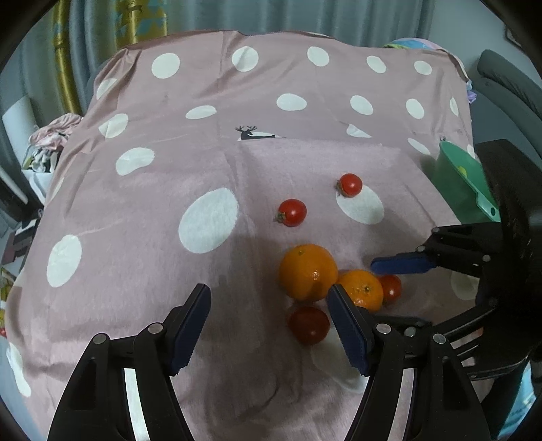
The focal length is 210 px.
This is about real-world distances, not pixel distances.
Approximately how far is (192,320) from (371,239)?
20.0 cm

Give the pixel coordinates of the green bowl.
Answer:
(464, 183)

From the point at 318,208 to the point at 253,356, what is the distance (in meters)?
0.173

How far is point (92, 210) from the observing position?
0.201 m

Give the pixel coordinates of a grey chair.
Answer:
[508, 92]

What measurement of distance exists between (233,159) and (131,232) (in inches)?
5.69

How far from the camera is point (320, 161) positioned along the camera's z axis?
0.884 feet

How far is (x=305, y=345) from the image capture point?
137mm

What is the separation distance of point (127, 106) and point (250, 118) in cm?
29.2

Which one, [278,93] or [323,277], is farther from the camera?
[278,93]

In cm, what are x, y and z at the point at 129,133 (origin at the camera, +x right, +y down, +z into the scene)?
(-28.1, -19.8, 31.6)

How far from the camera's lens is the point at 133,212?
0.207 meters

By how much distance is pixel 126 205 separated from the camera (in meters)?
0.212

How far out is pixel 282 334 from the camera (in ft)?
0.456

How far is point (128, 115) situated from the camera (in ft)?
1.070

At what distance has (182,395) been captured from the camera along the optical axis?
0.349 ft

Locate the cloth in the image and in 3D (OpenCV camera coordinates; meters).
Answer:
[210,163], at (-0.076, -0.088, 0.251)

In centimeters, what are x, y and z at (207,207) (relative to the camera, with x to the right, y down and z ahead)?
(-6.1, -2.4, 19.8)

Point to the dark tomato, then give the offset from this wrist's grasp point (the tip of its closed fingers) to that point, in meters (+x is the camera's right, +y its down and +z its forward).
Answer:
(309, 324), offset (0.029, 0.032, 0.006)

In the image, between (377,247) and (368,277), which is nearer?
(368,277)

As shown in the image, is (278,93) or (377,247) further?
(278,93)
